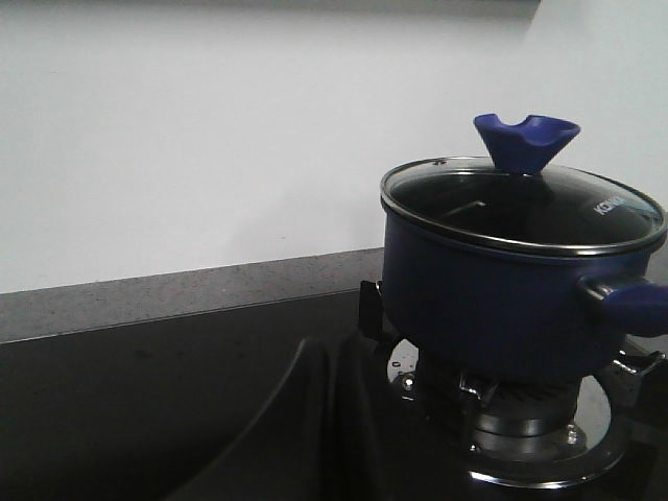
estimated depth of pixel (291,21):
50 cm
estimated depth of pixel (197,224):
54 cm
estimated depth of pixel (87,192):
49 cm
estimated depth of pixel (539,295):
27 cm
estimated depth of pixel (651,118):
70 cm
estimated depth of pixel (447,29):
56 cm
